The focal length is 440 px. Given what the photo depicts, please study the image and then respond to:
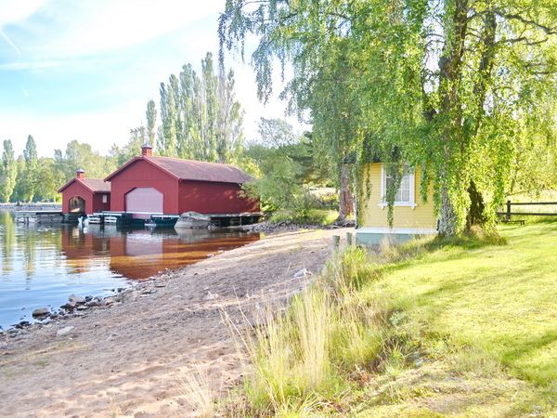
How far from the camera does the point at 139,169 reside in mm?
38312

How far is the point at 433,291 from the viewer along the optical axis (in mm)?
6914

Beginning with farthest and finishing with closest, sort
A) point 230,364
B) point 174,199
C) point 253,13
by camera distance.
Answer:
point 174,199, point 253,13, point 230,364

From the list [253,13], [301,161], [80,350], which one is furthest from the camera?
[301,161]

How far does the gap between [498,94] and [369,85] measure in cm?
272

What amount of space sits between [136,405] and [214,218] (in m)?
33.2

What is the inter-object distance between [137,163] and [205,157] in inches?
693

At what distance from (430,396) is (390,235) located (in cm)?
1133

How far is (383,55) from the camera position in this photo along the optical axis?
8375mm

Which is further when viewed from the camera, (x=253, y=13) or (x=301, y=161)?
(x=301, y=161)

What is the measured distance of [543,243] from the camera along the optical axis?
1083 centimetres

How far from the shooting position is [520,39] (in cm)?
1025

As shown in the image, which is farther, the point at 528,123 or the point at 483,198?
the point at 483,198

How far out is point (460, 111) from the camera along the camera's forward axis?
354 inches

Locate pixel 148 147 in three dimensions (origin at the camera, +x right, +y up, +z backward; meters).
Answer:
(-11.54, 5.46, -38.84)

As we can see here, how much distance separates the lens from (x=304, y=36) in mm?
9492

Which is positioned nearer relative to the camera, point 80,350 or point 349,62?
point 80,350

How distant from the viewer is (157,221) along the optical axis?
37.0 meters

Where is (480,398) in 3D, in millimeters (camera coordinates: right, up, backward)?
(1621, -1516, -3525)

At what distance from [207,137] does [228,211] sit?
18202 mm

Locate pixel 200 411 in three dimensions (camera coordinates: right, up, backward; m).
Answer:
(-0.71, -1.86, -4.04)

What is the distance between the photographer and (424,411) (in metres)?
3.43

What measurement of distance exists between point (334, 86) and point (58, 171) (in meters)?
76.6
